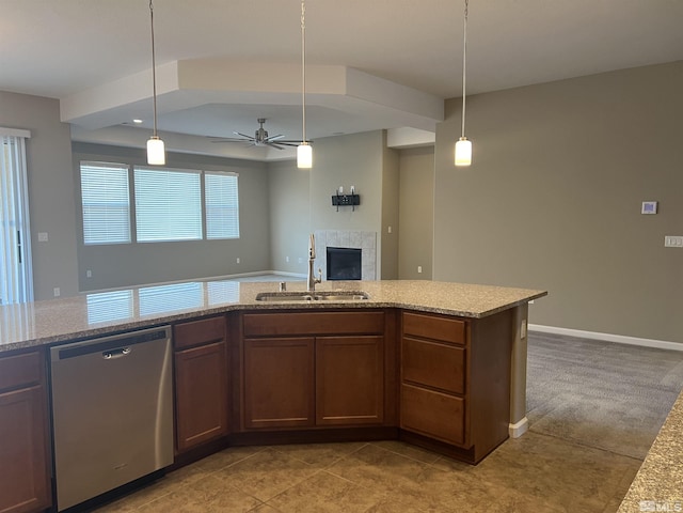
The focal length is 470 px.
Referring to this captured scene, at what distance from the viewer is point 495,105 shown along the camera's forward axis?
227 inches

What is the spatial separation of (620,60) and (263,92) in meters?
3.59

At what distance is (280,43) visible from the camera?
4.16 metres

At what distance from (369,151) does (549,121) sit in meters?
3.57

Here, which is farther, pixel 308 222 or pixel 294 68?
pixel 308 222

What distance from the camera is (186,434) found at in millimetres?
2557

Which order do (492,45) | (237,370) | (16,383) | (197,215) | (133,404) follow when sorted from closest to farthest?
1. (16,383)
2. (133,404)
3. (237,370)
4. (492,45)
5. (197,215)

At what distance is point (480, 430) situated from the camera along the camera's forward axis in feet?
8.74

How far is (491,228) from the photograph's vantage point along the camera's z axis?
5.94 meters

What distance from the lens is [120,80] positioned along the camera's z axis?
17.6 ft

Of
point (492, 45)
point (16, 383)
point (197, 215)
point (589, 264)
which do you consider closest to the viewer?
point (16, 383)

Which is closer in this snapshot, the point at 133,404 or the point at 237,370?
the point at 133,404

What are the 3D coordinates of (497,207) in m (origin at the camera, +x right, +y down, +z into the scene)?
(1.96, -0.61, 5.86)

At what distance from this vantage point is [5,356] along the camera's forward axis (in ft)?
6.27

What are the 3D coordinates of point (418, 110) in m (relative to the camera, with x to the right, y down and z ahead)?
(0.96, -1.80, 5.78)

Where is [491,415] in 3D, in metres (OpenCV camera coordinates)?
(0.89, 0.94, 2.77)

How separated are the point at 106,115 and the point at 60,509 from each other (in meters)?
5.12

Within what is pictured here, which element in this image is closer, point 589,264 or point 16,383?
point 16,383

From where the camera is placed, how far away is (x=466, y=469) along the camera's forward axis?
2.57 metres

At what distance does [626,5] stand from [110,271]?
8243mm

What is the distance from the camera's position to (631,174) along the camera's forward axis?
4.93 metres

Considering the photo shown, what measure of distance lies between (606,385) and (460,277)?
101 inches

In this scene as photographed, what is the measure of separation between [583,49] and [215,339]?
4157mm
